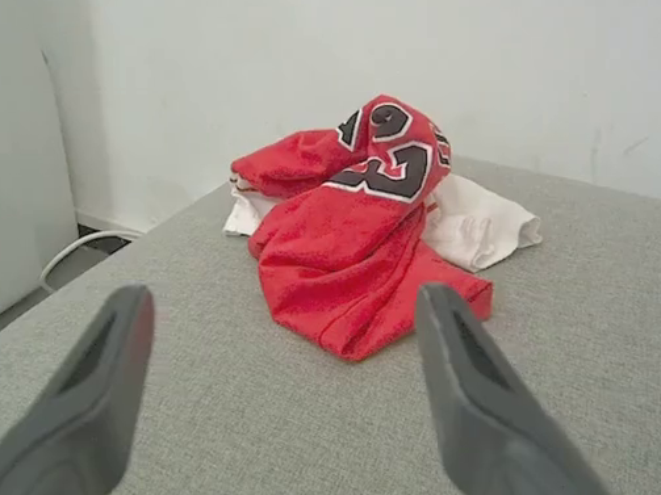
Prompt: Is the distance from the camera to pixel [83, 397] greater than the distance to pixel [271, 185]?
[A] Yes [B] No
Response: B

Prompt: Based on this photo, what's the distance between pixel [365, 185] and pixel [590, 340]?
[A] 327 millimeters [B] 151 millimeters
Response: B

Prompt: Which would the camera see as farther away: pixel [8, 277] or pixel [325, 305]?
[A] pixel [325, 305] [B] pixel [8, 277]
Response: B

